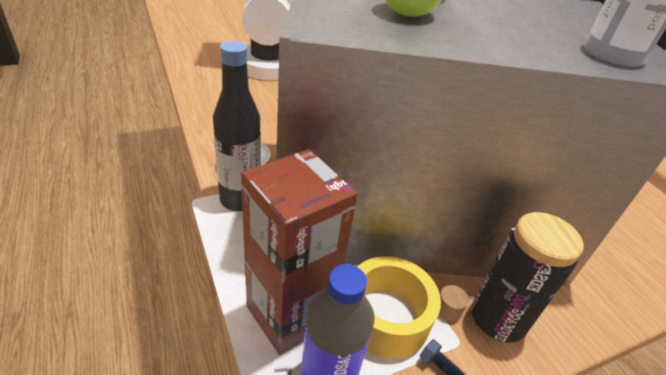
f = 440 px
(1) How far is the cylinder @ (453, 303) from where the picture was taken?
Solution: Maybe 50.5 centimeters.
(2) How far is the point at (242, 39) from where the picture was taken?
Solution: Maybe 107.6 centimeters.
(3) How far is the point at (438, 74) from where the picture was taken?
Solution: Maybe 39.4 centimeters.
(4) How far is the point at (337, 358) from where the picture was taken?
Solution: Maybe 37.0 centimeters.
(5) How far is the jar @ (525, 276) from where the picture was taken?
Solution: Maybe 43.2 centimeters.
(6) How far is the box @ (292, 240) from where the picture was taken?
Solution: Maybe 35.2 centimeters.
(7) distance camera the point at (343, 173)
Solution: Somewhere near 47.2 centimeters.
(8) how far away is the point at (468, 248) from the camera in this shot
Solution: About 54.1 centimeters.
